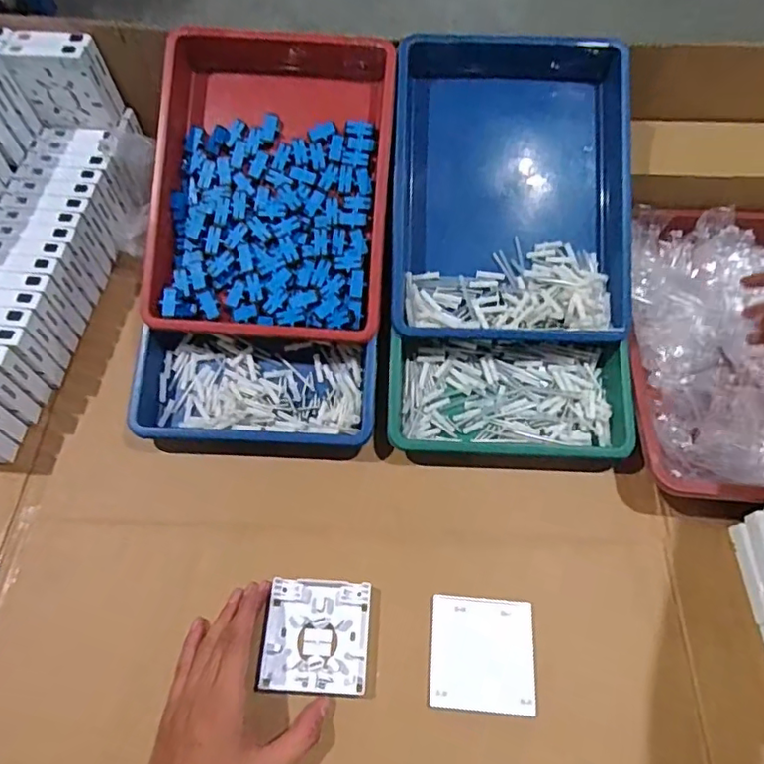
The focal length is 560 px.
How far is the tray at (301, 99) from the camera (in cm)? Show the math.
Opposite edges: (264, 31), (264, 337)
Real size ≈ 32.1 cm
Size in the image = 337 − 31 = 306 px
Distance = focal length × real size ÷ size in the image = 560 × 32.1 ÷ 306 = 58.7 cm
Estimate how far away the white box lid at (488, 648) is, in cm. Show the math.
Opposite edges: (482, 598), (482, 713)
Real size ≈ 9.8 cm
Size in the image = 713 − 598 = 115 px
Distance = focal length × real size ÷ size in the image = 560 × 9.8 ÷ 115 = 47.7 cm
